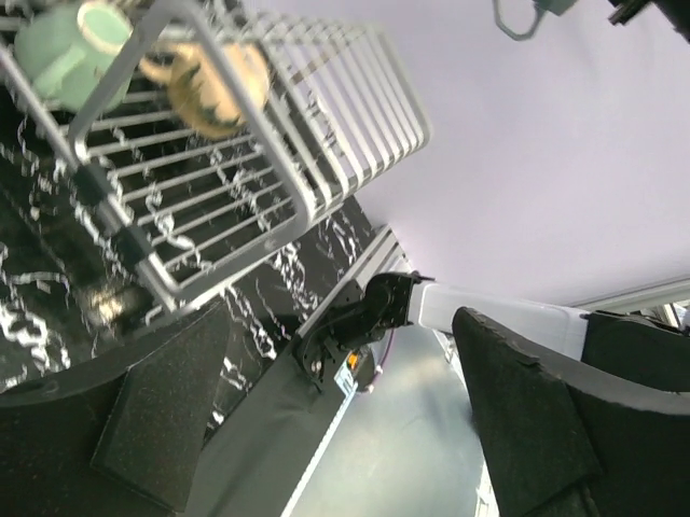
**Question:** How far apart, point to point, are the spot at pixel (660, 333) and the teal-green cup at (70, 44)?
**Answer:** About 543 millimetres

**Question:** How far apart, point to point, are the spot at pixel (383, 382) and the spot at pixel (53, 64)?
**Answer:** About 567 millimetres

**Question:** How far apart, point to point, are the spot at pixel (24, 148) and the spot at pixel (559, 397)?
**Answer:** About 449 millimetres

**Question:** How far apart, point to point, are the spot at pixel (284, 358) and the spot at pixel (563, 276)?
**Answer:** About 550 millimetres

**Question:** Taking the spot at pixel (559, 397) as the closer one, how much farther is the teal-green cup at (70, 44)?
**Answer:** About 251 millimetres

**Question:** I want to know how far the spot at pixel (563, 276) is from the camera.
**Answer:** About 774 millimetres

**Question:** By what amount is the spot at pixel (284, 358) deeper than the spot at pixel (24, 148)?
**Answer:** About 157 millimetres

